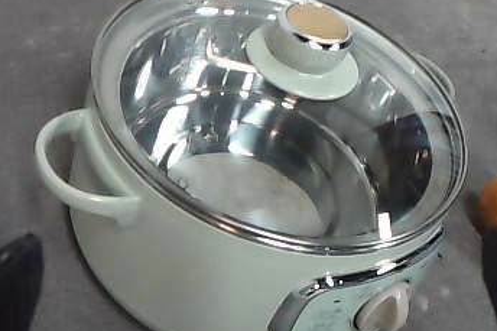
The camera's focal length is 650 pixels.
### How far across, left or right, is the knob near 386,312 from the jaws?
7 cm right

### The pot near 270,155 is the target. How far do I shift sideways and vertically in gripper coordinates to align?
1 cm right, 15 cm down

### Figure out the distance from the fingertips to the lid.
39 cm

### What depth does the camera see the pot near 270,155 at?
54 cm

